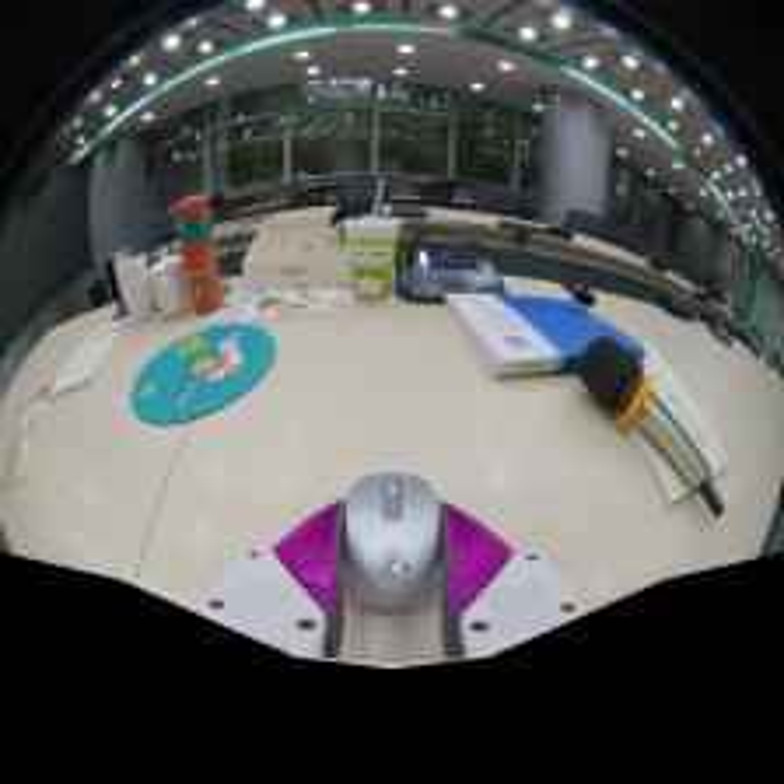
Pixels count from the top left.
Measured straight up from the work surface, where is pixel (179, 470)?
0 millimeters
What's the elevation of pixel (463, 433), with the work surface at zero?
0 millimeters
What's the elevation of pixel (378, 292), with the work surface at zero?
27 millimeters
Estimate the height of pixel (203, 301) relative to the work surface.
25 millimeters
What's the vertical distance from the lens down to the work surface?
201 millimeters
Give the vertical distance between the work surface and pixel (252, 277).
29 millimeters
